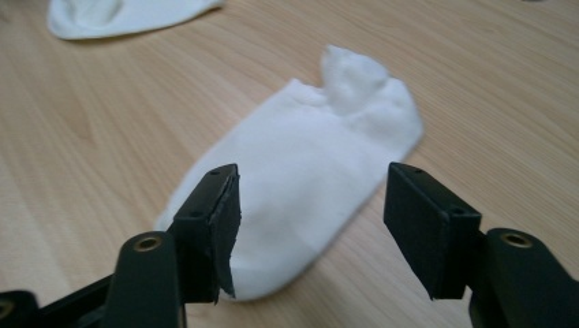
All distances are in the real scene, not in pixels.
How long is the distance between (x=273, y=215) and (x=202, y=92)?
9.8cm

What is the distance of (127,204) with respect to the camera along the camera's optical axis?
14.8 centimetres

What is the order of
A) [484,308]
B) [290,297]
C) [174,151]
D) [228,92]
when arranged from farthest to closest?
1. [228,92]
2. [174,151]
3. [290,297]
4. [484,308]

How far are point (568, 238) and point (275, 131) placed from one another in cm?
16.5

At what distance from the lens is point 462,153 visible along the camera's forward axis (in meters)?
0.178

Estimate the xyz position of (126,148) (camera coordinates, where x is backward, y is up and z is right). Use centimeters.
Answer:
(-16.6, 0.9, -9.1)

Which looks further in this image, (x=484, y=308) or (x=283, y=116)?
(x=283, y=116)

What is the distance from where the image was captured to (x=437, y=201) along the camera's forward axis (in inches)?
2.87

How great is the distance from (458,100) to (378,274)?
0.452 ft

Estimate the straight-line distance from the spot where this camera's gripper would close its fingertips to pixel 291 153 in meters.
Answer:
0.060

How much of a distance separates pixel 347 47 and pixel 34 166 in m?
0.215

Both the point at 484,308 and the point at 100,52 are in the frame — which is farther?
the point at 100,52

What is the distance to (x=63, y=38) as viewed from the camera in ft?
0.705

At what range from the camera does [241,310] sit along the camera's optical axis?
12.6cm

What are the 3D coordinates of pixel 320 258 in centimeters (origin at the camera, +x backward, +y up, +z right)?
(-14.0, -4.5, 1.5)

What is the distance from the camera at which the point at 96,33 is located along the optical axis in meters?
0.214

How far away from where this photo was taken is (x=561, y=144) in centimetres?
18.6

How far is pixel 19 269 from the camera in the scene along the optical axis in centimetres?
12.9

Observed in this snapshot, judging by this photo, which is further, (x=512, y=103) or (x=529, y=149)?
(x=512, y=103)

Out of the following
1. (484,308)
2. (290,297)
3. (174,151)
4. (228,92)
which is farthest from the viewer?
(228,92)

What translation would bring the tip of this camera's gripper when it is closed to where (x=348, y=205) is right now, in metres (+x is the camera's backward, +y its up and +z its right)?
(-0.042, -0.015, 0.022)

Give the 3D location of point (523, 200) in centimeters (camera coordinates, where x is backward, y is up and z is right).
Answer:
(-16.3, -2.0, 13.0)

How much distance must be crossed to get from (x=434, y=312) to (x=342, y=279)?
43mm

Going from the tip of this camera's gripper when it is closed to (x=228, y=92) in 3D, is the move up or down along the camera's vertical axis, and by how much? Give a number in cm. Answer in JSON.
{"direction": "up", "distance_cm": 5.3}

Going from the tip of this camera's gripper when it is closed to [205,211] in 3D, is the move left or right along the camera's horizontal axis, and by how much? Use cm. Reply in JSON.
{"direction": "left", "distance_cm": 2.9}

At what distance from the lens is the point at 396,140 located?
0.567 feet

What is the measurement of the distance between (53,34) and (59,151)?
0.113 m
